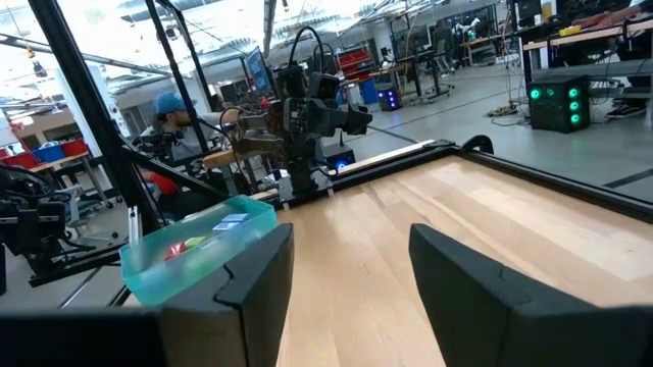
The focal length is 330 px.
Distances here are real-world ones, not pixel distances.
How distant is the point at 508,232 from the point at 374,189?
0.321m

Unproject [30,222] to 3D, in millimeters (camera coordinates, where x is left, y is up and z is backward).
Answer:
(636, -89, -709)

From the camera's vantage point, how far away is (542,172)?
54.0 cm

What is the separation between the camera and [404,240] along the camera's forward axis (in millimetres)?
492

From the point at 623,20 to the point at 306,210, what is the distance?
3331 millimetres

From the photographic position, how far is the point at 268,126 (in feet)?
2.422

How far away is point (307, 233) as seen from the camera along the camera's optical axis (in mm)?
604

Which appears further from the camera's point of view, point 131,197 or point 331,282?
point 131,197

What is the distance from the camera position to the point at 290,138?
2.392 feet

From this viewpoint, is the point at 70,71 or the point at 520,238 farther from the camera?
the point at 70,71

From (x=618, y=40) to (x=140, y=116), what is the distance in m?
5.765

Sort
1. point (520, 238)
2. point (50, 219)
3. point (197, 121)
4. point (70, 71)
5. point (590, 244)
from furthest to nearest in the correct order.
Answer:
1. point (197, 121)
2. point (50, 219)
3. point (70, 71)
4. point (520, 238)
5. point (590, 244)

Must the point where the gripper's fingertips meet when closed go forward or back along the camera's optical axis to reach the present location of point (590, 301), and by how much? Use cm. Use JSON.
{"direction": "forward", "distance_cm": 19.1}

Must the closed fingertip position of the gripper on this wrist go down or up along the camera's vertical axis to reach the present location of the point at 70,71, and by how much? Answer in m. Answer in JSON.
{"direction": "up", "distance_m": 0.232}

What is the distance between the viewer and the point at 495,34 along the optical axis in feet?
17.428

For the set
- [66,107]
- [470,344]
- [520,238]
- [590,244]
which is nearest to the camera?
[470,344]

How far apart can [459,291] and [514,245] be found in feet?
1.291

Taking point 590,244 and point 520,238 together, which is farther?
point 520,238

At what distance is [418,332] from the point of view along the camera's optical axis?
322mm

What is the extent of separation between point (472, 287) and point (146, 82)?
18.957 feet

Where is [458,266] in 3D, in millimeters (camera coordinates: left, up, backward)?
(-30, -19, -75)

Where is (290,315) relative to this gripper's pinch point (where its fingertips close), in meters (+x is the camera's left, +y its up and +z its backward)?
(0.053, -0.144, -0.292)

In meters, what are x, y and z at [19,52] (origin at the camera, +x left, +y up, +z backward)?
(3.903, 1.653, -4.217)

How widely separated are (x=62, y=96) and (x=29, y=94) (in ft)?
1.153

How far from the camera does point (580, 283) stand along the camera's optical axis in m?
0.322

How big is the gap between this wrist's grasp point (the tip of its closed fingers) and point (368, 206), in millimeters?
546

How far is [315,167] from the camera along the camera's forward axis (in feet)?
2.595
